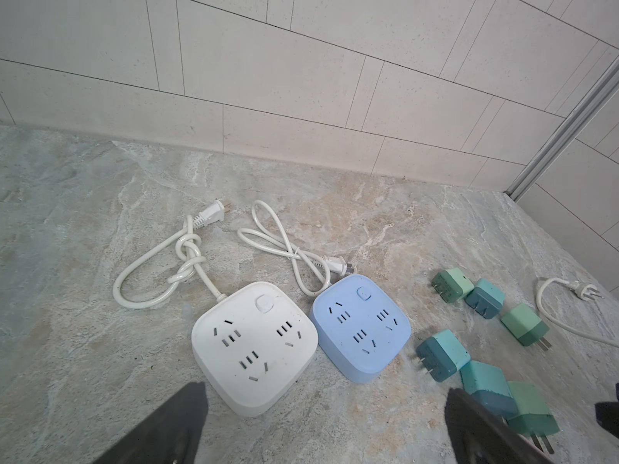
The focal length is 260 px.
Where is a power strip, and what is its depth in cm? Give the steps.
Pixel: (255, 337)
Endpoints: (218, 304), (290, 386)
Apparent size = √((290 − 218)² + (386 − 304)²) = 109 px
True size ≈ 9.9 cm
Depth = focal length × true size / apparent size = 260 × 9.9 / 109 = 23.6 cm
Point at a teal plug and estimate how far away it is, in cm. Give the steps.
Pixel: (443, 355)
Endpoints: (425, 367), (459, 341)
Apparent size = √((459 − 425)² + (367 − 341)²) = 43 px
True size ≈ 4.9 cm
Depth = focal length × true size / apparent size = 260 × 4.9 / 43 = 29.6 cm
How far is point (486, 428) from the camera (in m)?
0.07
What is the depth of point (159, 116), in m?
0.45
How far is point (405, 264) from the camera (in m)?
0.41
